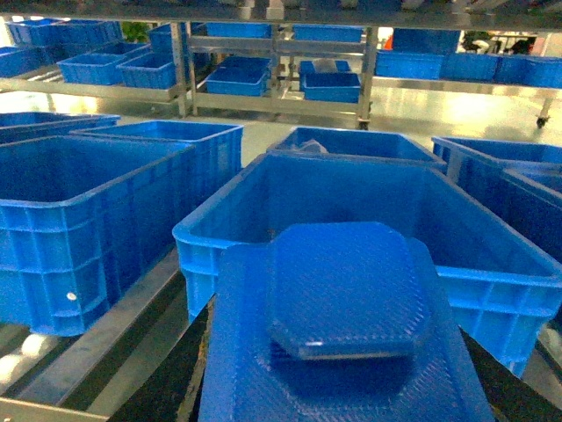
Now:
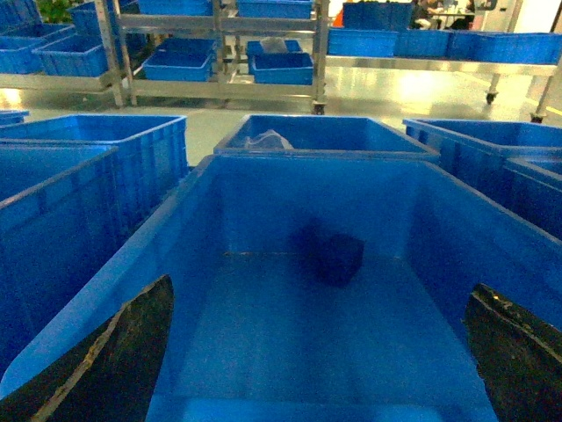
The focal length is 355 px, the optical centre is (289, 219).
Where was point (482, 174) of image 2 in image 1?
[486, 183]
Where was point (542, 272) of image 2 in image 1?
[484, 237]
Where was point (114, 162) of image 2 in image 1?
[192, 156]
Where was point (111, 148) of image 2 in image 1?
[190, 145]
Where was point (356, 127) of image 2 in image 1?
[386, 141]
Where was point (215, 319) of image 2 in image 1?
hidden
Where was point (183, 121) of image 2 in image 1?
[241, 130]
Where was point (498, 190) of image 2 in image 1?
[496, 196]
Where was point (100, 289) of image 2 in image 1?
[204, 211]
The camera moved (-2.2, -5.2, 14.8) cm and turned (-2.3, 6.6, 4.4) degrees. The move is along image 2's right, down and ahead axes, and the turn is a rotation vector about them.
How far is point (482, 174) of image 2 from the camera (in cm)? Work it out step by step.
Same point in image 1: (486, 183)
Lens distortion: small
With the camera's turn undone = (486, 183) rotated by (2.3, -6.6, -4.4) degrees = (433, 158)
Disparity in x = 433 - 482 = -49 px
Pixels from centre = 433 - 289 = 144 px
Depth = (focal length · move right - pixels from centre · move ahead) / disparity = (355 · (-2.2) - 144 · 14.8) / (-49) = (-781 - 2131.2) / (-49) = -2912.2 / (-49) = 59.4 cm
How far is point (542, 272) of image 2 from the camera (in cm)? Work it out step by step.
Same point in image 1: (484, 237)
Lens distortion: small
With the camera's turn undone = (484, 237) rotated by (2.3, -6.6, -4.4) degrees = (434, 209)
Disparity in x = 434 - 542 = -108 px
Pixels from centre = 434 - 289 = 145 px
Depth = (focal length · move right - pixels from centre · move ahead) / disparity = (355 · (-2.2) - 145 · 14.8) / (-108) = (-781 - 2146) / (-108) = -2927 / (-108) = 27.1 cm
